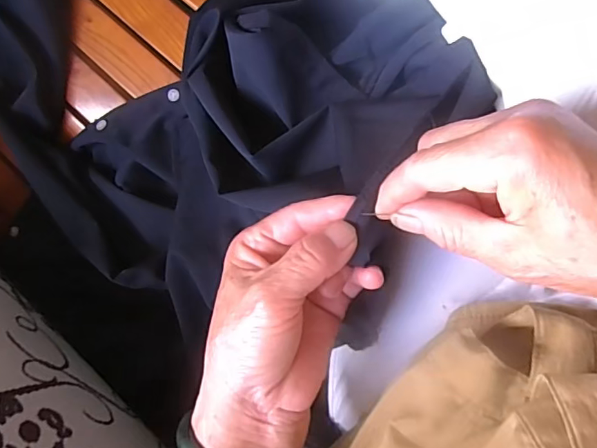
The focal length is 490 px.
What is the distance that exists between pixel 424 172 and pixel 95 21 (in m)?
0.397

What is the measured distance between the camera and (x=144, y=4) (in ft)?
1.453

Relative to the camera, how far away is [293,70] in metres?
0.365

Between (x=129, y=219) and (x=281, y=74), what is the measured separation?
0.204 meters

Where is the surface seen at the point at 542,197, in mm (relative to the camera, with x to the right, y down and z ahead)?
(85, -12, 188)

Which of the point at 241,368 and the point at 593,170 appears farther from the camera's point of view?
the point at 241,368

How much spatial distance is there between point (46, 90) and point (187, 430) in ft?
1.210

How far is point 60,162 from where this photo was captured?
0.453m

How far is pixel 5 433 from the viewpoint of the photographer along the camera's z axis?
1.101ft

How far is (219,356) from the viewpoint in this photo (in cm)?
24.6

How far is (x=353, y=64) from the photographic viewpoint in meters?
0.381

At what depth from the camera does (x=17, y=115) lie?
448 mm

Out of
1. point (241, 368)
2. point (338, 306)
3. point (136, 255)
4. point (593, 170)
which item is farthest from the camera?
point (136, 255)

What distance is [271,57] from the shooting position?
1.152ft

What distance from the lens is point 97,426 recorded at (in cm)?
39.2

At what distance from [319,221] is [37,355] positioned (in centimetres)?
28.5

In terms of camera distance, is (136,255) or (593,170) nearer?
(593,170)

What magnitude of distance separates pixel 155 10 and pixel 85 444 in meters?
0.376

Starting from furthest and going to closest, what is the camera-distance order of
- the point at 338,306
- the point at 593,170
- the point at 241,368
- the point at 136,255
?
1. the point at 136,255
2. the point at 338,306
3. the point at 241,368
4. the point at 593,170

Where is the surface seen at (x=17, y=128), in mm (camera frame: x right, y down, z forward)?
(-277, -94, 442)

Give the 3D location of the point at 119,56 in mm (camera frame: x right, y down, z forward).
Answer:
(-182, -170, 455)

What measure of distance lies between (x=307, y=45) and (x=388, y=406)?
249 mm

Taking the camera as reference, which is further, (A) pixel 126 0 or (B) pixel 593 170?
(A) pixel 126 0
